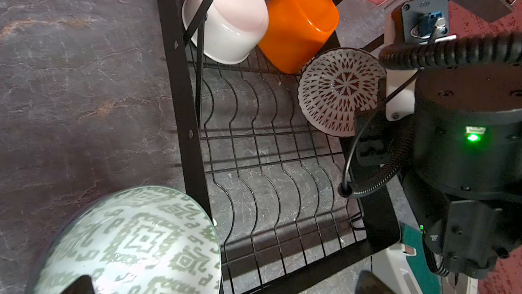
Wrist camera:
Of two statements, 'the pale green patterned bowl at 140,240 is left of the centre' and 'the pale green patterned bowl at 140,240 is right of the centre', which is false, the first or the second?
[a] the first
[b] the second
[b] the second

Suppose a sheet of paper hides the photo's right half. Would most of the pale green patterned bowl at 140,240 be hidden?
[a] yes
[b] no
[b] no

